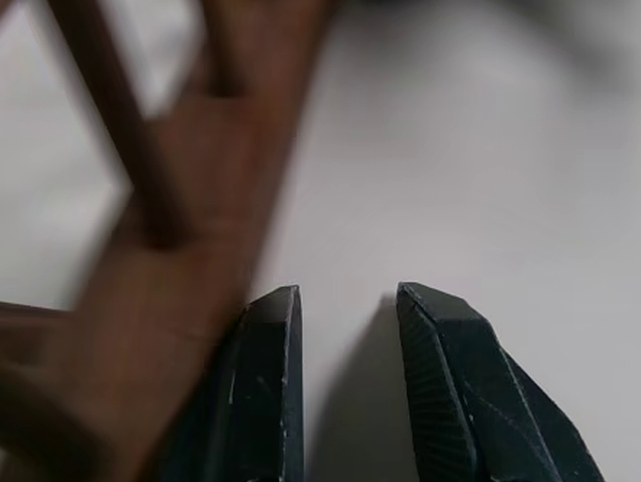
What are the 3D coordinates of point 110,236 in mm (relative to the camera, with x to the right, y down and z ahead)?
(-34, -1, 92)

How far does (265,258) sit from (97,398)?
0.043 meters

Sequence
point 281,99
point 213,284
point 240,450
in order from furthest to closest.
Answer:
point 281,99
point 213,284
point 240,450

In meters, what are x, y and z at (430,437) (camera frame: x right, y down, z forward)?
(0.014, 0.026, 0.074)

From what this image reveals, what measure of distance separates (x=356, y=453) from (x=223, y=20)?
0.075m

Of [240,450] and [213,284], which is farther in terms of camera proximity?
[213,284]

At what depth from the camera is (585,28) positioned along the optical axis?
0.474 ft

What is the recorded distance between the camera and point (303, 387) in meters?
0.095

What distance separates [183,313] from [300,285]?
0.096ft

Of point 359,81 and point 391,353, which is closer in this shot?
point 391,353

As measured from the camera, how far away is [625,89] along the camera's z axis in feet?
0.436

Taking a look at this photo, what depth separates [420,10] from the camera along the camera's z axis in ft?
0.493

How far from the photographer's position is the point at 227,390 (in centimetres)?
6.9

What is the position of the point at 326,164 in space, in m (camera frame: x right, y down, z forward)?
(0.001, -0.016, 0.123)

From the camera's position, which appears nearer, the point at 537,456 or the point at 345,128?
the point at 537,456

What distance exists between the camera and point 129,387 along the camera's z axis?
7.6cm

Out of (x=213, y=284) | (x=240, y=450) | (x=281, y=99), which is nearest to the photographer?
(x=240, y=450)

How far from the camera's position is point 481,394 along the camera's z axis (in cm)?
6.7

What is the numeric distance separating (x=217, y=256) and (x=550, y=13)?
11.2 centimetres

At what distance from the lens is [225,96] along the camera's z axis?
109 mm

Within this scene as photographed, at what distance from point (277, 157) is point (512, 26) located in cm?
7.5

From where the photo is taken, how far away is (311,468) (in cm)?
8.7

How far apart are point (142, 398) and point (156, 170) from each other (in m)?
0.031
